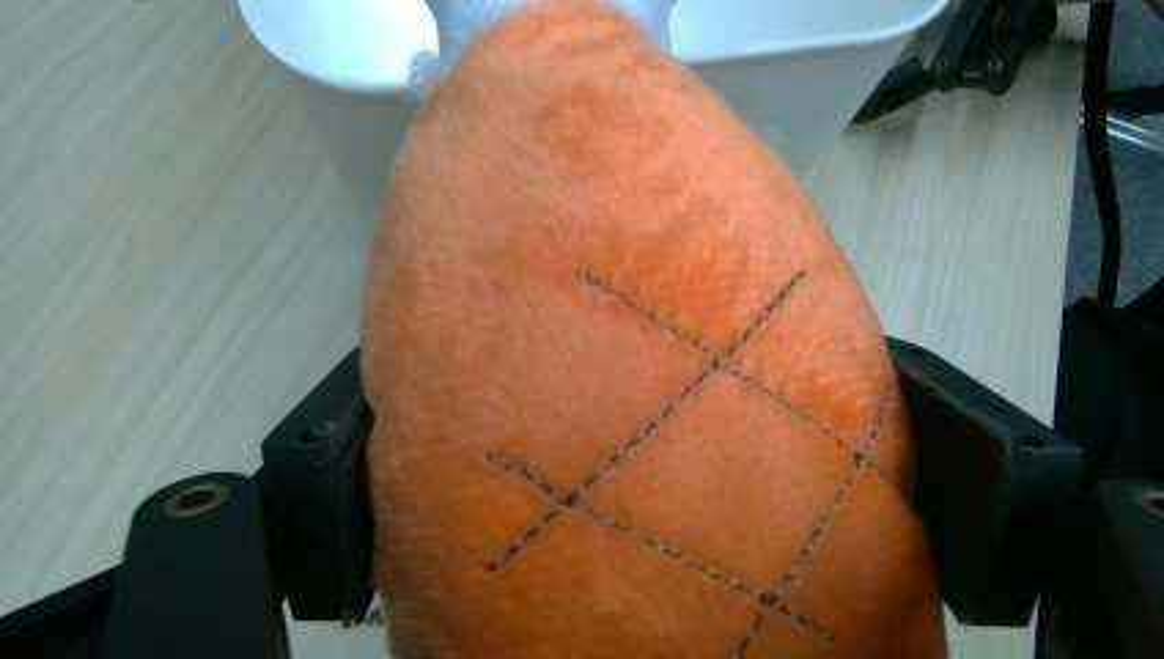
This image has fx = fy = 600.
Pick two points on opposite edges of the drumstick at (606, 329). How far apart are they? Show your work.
True size ≈ 6.5 cm
Edge pixels: (363, 329), (879, 329)
Size in the image = 879 - 363 = 516 px
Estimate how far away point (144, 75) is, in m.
0.302
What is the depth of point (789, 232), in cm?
7.2
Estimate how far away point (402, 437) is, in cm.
6.7
